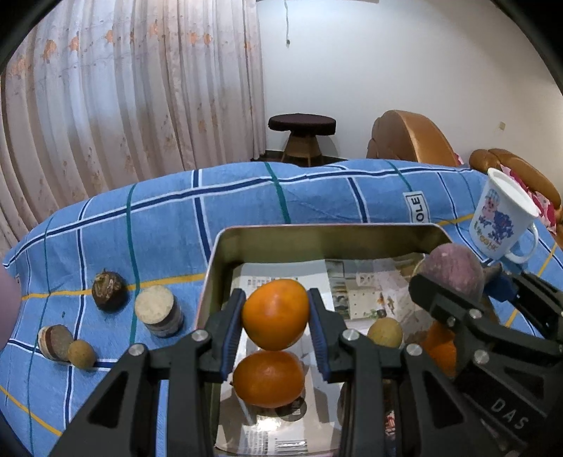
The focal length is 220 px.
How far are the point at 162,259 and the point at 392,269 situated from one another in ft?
0.71

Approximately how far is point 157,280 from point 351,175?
0.22m

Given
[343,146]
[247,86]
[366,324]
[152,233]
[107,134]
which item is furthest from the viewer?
[343,146]

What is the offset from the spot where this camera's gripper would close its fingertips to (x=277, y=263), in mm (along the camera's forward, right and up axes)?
(60, 3, 14)

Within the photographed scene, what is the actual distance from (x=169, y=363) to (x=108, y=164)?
1122mm

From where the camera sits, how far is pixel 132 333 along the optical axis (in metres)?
0.14

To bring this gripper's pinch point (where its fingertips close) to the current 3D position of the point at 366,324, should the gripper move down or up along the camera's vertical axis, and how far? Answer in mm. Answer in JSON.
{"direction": "down", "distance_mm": 29}

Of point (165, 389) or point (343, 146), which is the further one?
point (343, 146)

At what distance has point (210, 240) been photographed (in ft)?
0.62

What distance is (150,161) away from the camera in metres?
1.00

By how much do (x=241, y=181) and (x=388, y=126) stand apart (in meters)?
1.47

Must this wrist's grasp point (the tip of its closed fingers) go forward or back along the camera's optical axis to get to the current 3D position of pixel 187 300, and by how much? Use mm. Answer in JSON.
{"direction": "forward", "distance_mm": 36}

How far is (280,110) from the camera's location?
204.4cm

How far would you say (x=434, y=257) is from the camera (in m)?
0.10

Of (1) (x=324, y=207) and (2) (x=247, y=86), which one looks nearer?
(1) (x=324, y=207)

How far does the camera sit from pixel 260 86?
1802 millimetres

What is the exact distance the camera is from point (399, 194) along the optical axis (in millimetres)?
207

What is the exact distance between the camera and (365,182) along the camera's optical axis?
207 mm

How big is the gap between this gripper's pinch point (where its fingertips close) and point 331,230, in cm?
7.2

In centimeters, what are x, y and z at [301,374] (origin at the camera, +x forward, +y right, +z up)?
(9.8, 1.4, -7.1)

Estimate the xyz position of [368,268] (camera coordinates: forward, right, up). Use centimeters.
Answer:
(18.3, 8.6, -2.6)

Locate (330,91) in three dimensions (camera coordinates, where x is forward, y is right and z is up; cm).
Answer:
(177.7, 57.2, 154.1)

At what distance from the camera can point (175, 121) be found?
102.3cm

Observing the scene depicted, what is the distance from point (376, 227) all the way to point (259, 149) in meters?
2.27

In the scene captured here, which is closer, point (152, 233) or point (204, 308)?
point (204, 308)

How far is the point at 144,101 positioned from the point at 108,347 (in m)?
1.21

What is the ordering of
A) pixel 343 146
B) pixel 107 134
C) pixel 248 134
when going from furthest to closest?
pixel 343 146 → pixel 248 134 → pixel 107 134
